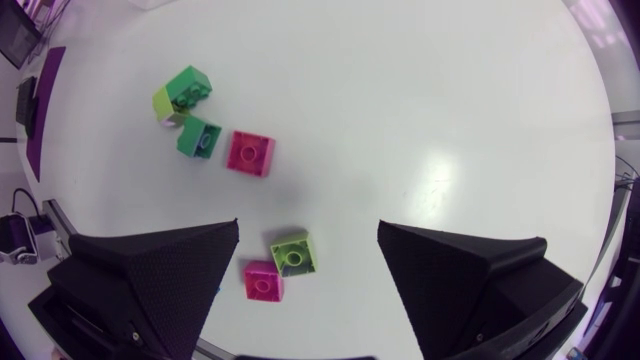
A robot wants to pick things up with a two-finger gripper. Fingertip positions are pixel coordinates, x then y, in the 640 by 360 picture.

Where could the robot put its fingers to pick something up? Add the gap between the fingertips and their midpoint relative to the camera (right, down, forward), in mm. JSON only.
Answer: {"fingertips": [[190, 165], [220, 109]], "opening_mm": 59, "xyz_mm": [-96, -28, 189]}

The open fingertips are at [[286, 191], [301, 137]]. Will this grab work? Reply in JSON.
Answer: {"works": false, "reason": "misses"}

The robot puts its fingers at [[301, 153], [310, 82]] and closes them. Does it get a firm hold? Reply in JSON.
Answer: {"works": false, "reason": "misses"}

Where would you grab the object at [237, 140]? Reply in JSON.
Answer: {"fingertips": [[226, 147], [285, 161]]}

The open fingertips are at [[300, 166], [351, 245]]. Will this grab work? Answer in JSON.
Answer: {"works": false, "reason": "misses"}

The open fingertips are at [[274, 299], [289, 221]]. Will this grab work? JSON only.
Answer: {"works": true}

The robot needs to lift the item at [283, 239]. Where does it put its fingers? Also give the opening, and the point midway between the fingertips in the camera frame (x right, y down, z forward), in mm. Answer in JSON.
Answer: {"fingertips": [[239, 271], [326, 244]], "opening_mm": 88, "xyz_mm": [-28, 81, 190]}

